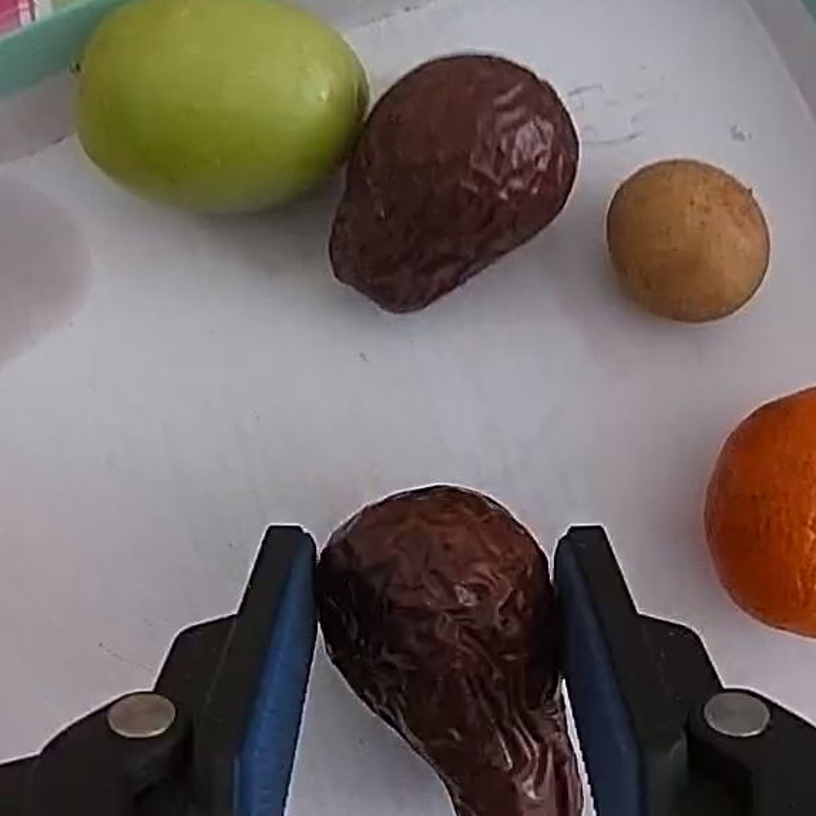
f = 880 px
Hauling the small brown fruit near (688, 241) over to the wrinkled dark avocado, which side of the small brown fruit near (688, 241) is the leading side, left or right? Left
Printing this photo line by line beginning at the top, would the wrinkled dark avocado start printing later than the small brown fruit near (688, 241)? Yes
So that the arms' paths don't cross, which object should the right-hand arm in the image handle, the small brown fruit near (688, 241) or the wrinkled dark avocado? The small brown fruit
